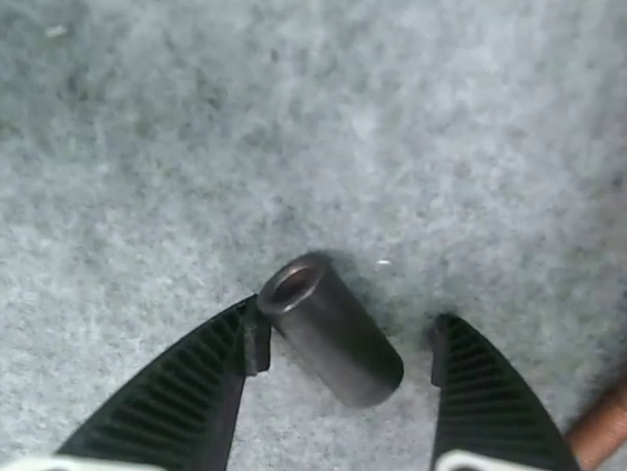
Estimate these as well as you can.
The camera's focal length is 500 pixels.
With pixel (x=301, y=26) as zero, what's the depth of the black sleeve at (x=331, y=330) in centimetres?
Answer: 2.1 centimeters
